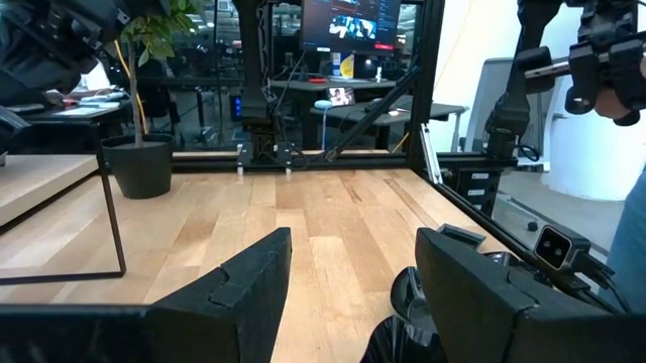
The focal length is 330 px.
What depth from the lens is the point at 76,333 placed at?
0.04 metres

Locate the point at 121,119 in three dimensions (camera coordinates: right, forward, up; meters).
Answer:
(-1.328, 2.107, 0.431)

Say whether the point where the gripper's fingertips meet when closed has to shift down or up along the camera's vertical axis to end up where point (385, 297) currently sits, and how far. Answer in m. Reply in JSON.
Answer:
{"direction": "down", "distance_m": 0.106}

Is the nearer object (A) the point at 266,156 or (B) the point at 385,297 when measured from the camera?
(B) the point at 385,297

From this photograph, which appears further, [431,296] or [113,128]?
[113,128]

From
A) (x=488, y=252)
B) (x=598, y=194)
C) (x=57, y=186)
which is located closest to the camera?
(x=488, y=252)

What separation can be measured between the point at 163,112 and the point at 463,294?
135.62 inches

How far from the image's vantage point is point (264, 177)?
0.72m

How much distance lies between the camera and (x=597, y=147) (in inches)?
93.79

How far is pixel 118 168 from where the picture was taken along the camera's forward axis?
1.860 feet

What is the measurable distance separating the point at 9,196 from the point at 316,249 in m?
0.49

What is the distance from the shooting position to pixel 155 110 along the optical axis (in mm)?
3041

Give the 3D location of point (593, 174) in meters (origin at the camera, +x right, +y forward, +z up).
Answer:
(2.011, 2.433, 0.082)

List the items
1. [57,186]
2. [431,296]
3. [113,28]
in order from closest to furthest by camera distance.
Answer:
[431,296] → [113,28] → [57,186]

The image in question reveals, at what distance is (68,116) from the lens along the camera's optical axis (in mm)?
1802

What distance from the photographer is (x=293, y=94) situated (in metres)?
1.35

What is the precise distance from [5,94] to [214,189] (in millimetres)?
387

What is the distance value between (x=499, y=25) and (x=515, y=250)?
8.971ft

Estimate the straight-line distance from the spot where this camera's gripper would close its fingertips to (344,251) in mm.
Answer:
348

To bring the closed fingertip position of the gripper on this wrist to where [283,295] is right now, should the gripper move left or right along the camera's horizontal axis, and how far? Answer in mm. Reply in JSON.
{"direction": "left", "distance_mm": 22}

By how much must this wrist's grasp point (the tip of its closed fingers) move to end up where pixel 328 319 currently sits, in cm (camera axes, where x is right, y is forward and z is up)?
(-0.7, 22.0, -11.6)

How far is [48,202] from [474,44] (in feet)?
9.56

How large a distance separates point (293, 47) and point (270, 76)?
79.5cm

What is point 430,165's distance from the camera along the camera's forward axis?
728mm

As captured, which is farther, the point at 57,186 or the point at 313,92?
the point at 313,92

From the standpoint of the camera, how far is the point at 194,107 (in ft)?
10.15

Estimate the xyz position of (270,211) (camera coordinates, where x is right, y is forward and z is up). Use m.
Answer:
(-0.096, 0.565, -0.044)
